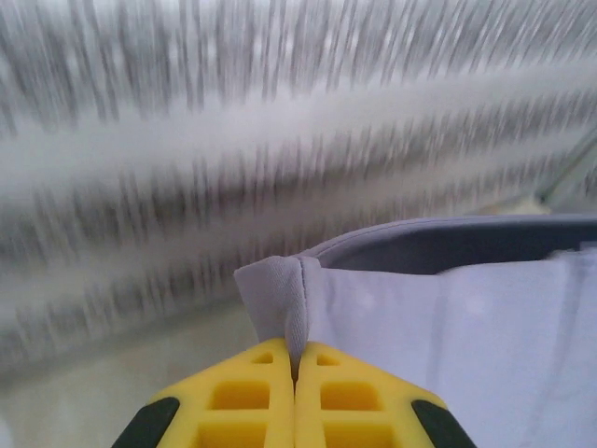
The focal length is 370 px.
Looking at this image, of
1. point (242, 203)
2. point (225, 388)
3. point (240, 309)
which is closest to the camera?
point (225, 388)

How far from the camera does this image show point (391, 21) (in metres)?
0.30

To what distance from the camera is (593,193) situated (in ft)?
2.31

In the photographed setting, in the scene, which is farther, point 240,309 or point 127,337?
point 240,309

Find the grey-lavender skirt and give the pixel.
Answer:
(448, 318)

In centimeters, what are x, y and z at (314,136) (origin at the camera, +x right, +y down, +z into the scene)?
(2.2, -8.7, 35.4)

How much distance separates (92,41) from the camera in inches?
8.36

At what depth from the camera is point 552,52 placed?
43.6 cm

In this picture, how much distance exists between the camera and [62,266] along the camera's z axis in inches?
12.77

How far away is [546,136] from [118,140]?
64.4 cm

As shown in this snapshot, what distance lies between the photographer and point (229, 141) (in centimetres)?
31.1

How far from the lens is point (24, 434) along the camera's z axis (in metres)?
0.37

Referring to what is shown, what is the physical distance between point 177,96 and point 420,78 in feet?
0.79

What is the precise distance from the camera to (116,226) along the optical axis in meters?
0.32

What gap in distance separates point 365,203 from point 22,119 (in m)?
0.37

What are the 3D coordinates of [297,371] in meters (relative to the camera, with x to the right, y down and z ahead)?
(0.001, 0.030, 0.076)

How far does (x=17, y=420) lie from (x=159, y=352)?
150 mm
